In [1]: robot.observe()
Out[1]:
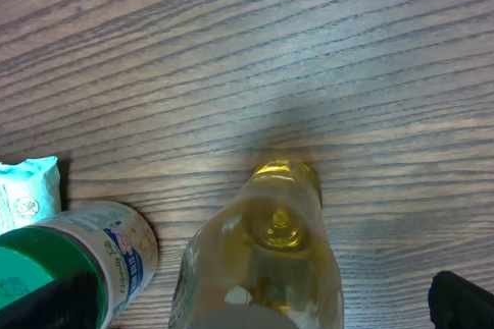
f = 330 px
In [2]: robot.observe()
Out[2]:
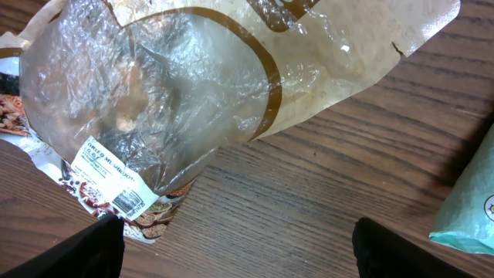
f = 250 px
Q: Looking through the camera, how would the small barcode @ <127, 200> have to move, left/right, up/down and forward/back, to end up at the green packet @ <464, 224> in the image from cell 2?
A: Right: 0.160 m, down: 0.001 m and back: 0.036 m.
